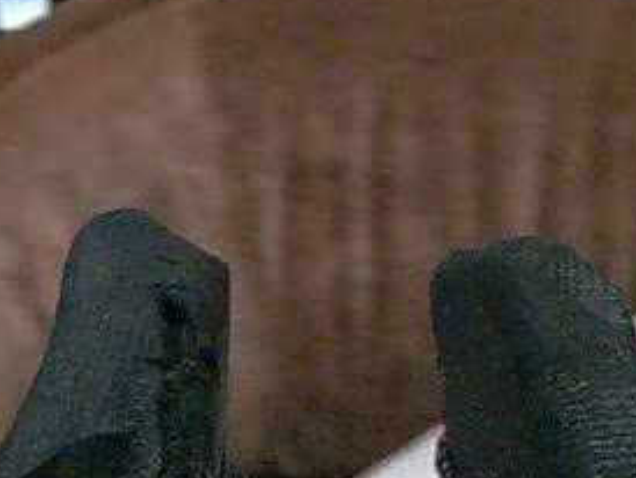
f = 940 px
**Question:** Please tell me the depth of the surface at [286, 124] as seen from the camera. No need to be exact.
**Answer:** Approximately 59 centimetres

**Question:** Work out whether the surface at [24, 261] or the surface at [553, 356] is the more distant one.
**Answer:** The surface at [24, 261]

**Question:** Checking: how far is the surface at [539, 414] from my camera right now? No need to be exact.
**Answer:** Approximately 7 centimetres

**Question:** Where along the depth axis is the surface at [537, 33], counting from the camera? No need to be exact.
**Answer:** Approximately 56 centimetres

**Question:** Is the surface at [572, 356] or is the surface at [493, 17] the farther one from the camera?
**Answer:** The surface at [493, 17]

